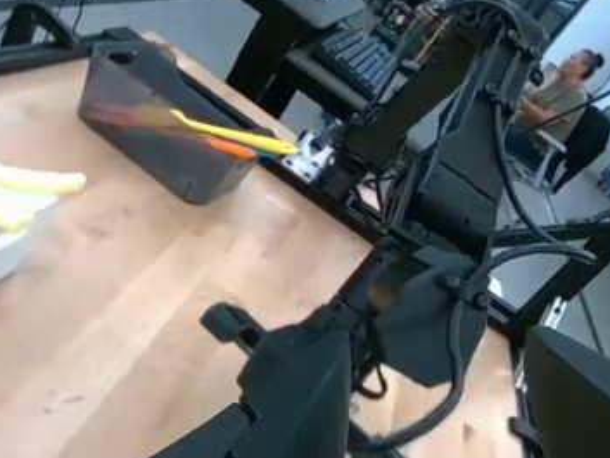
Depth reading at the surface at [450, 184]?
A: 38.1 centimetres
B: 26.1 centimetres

A

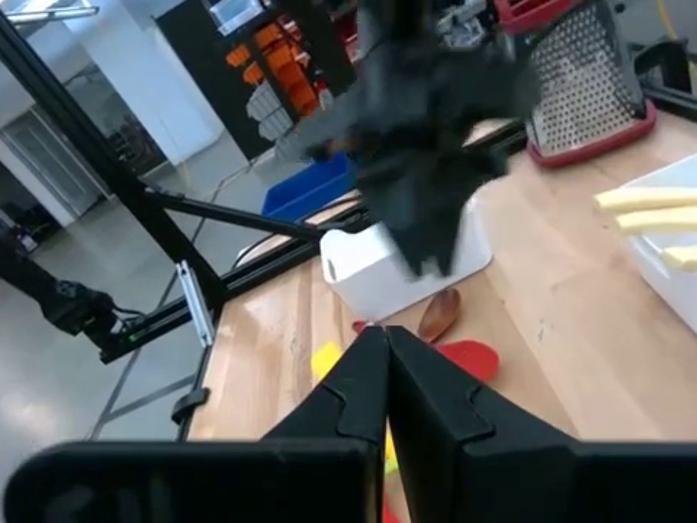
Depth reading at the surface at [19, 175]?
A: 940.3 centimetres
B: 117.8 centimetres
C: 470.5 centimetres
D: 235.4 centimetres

C

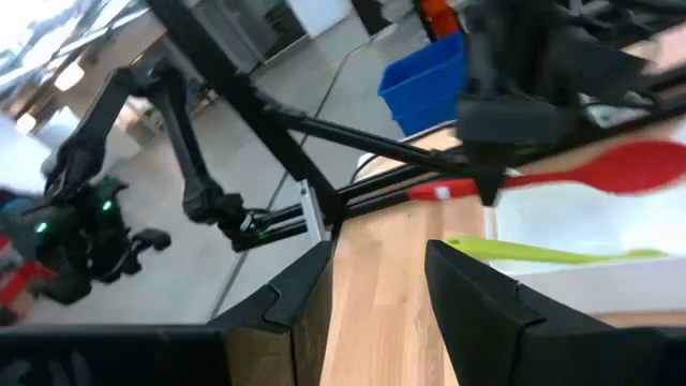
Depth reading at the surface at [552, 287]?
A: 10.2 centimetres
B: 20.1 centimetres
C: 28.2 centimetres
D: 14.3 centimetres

C

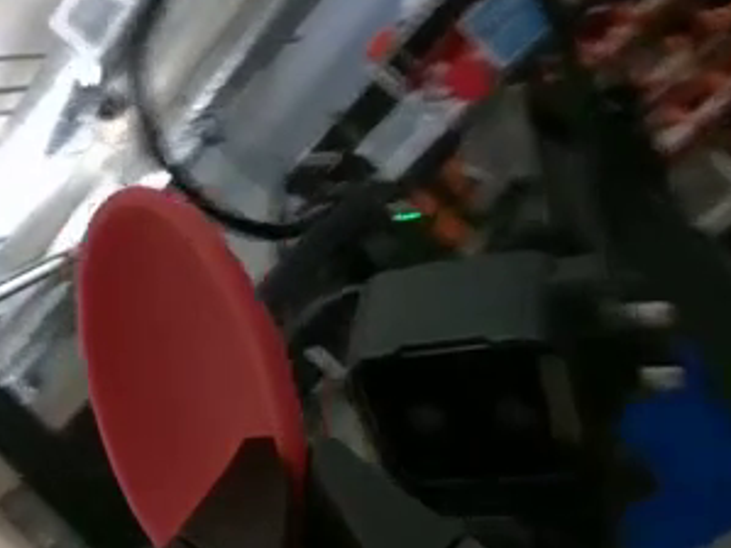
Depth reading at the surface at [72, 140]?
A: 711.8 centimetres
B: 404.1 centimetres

B

